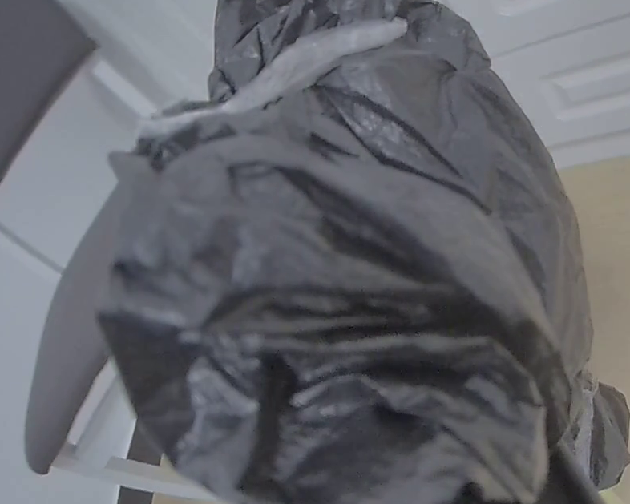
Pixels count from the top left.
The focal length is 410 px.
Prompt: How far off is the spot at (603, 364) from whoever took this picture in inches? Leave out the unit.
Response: 16.7

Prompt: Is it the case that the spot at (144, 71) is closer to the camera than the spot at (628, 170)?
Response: no

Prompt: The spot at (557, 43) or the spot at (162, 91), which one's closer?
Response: spot at (557, 43)

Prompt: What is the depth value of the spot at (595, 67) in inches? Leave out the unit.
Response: 14.7

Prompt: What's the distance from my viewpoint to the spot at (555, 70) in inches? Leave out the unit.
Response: 16.0

